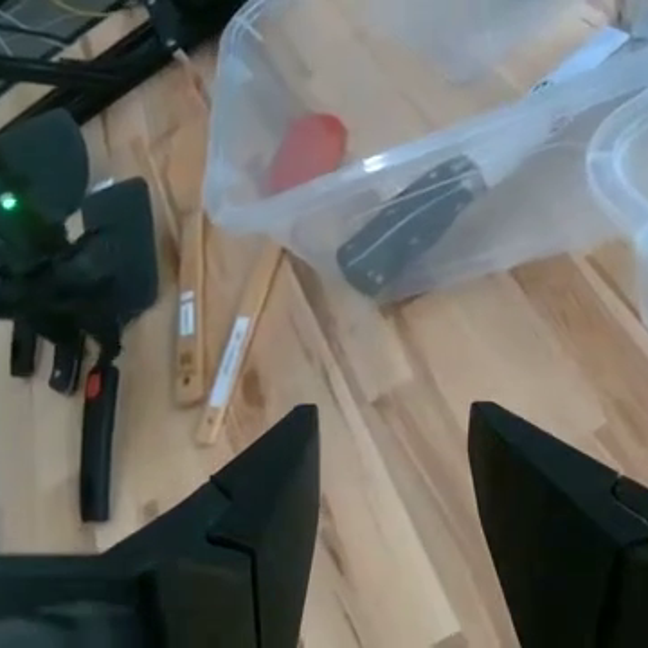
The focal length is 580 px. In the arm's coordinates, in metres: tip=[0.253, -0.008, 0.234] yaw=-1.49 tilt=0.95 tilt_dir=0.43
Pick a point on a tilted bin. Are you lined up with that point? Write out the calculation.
Tilted bin: pixel (445, 162)
Where the gripper would land if lowered straight down: (570, 563)
Error right in the image ≈ -0.009 m
Error up in the image ≈ 0.159 m
Image right, in the arm's axes = (cos(yaw), sin(yaw)) = (cos(-1.49), sin(-1.49)) = (0.081, -0.997)
Image up, in the arm's axes = (-sin(yaw), cos(yaw)) = (0.997, 0.081)
Move = error right * image right + error up * image up = -0.009 * (0.081, -0.997) + 0.159 * (0.997, 0.081) = (0.158, 0.022) m
Target = tip + move = (0.253, -0.008) + (0.158, 0.022) = (0.411, 0.014) m
Distance to move = sqrt(0.158^2 + 0.022^2) = 0.160 m
Lined up (within 0.02 m)? 0.160 >= 0.02, so no
